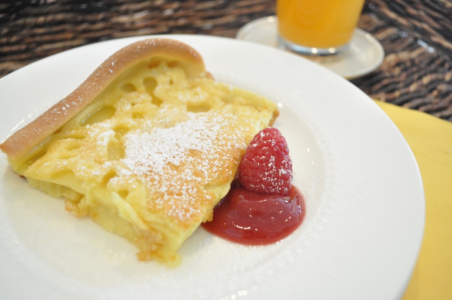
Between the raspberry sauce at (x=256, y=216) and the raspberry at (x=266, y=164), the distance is 1.0 inches.
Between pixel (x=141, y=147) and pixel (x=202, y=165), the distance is 1.2 inches.
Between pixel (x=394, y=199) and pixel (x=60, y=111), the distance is 6.1 inches.
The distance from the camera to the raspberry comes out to 9.7 inches.
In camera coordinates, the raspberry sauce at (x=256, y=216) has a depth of 9.3 inches.
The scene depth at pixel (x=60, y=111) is 9.8 inches.
